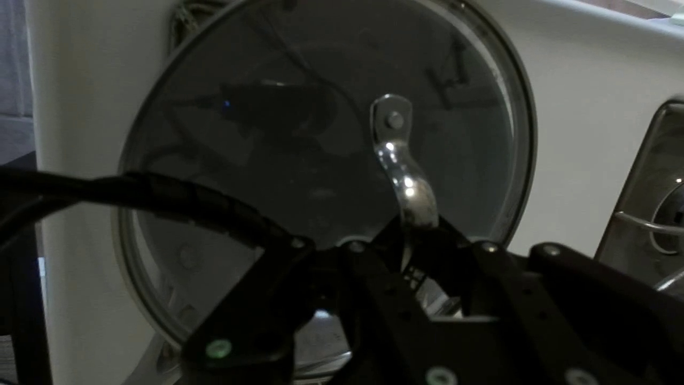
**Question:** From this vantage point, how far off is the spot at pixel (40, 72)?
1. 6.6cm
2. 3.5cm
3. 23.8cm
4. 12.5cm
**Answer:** 3.

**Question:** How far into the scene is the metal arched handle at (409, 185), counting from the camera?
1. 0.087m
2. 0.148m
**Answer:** 2.

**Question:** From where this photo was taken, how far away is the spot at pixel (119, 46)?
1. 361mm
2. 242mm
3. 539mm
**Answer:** 2.

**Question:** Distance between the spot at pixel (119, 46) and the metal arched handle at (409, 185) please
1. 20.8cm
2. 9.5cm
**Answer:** 1.

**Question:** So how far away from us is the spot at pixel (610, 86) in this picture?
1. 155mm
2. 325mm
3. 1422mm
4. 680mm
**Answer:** 2.

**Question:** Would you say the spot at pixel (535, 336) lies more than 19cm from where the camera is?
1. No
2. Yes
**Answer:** 1.

